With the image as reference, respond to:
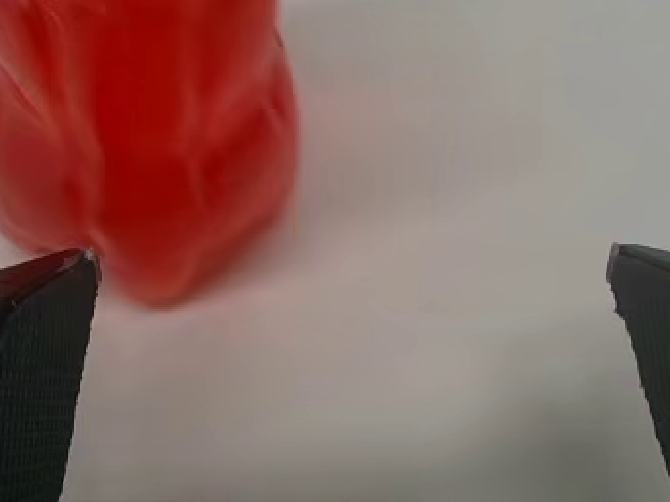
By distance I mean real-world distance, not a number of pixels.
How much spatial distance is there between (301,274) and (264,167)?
2.0 cm

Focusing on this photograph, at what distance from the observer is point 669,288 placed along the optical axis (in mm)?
90

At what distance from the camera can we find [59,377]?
84 millimetres

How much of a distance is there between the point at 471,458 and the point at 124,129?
0.221 ft

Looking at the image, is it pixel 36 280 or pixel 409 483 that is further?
pixel 409 483

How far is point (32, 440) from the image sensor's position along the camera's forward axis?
75 mm

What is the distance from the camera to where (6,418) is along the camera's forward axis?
0.070 m

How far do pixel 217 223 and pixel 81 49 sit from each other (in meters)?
0.040

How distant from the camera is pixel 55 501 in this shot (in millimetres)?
81

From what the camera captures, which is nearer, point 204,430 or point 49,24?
point 49,24

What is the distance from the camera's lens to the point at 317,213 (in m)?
0.144

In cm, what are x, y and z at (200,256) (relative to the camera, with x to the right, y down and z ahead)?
(-2.1, 0.1, 12.2)

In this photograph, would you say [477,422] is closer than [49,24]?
No

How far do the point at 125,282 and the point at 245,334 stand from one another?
0.069 ft

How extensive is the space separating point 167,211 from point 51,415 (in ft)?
0.125

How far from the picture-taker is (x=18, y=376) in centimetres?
7.3

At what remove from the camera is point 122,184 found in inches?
4.12

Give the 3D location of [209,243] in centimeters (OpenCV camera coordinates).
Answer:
(-2.0, -0.1, 12.1)

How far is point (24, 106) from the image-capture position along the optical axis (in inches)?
3.95

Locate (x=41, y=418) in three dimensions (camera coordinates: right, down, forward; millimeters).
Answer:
(-30, 17, 78)
